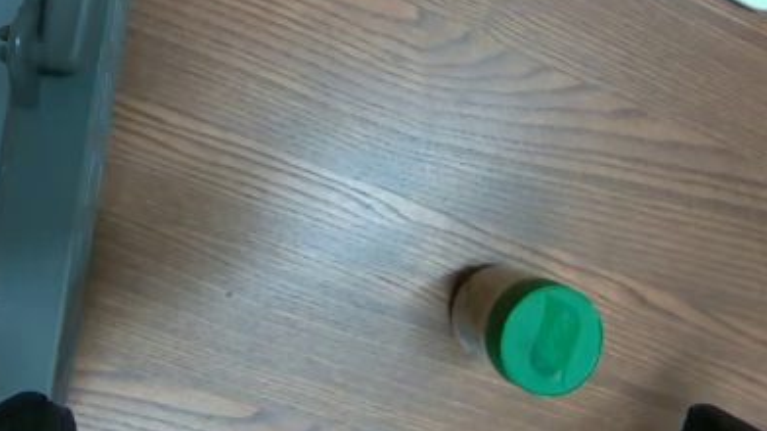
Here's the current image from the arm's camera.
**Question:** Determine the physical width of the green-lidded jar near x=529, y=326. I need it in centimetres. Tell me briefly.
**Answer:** The true width of the green-lidded jar near x=529, y=326 is 5.9 centimetres.

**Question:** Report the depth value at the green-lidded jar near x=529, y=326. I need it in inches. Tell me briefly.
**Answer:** The distance from the camera to the green-lidded jar near x=529, y=326 is 14.2 inches.

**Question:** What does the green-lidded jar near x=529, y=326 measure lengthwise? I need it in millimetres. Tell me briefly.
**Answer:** Measured along its longest side, the green-lidded jar near x=529, y=326 is about 98 millimetres.

